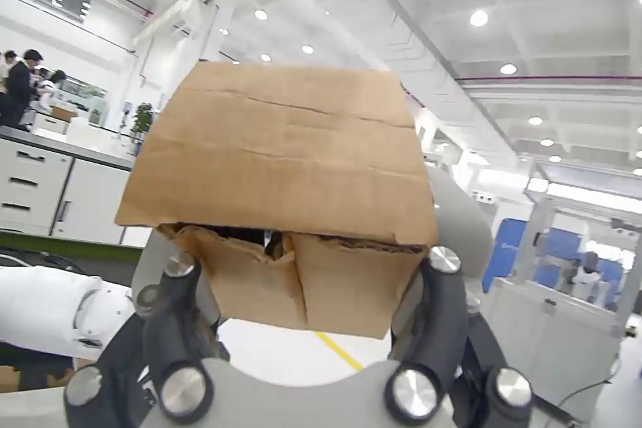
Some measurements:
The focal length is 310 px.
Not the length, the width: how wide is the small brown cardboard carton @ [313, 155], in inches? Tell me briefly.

3.2 inches

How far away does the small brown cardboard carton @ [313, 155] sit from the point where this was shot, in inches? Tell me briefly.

3.4 inches, roughly.

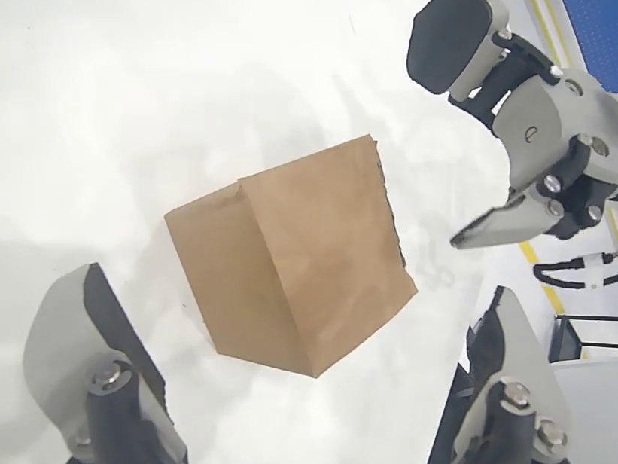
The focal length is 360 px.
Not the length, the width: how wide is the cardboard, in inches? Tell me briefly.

4.2 inches

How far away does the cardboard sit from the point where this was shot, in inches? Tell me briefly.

5.3 inches, roughly.

